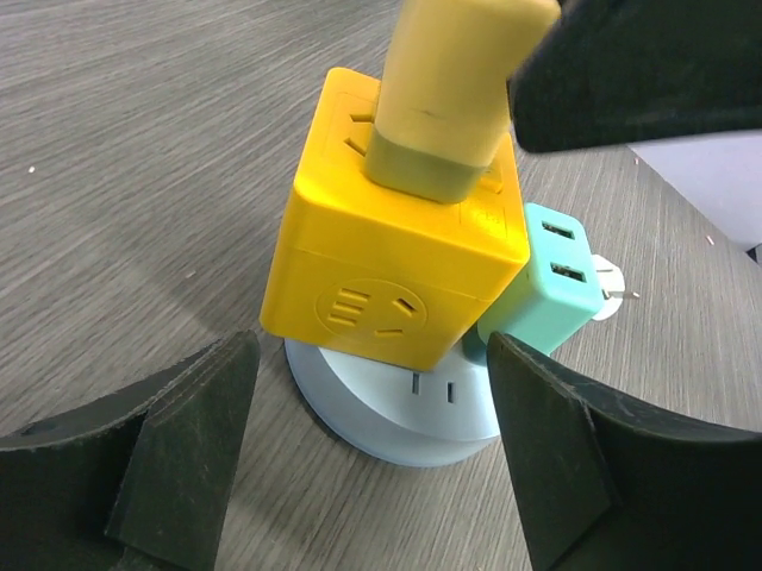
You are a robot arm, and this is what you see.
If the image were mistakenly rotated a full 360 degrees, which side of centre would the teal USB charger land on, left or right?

right

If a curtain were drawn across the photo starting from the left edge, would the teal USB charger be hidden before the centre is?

no

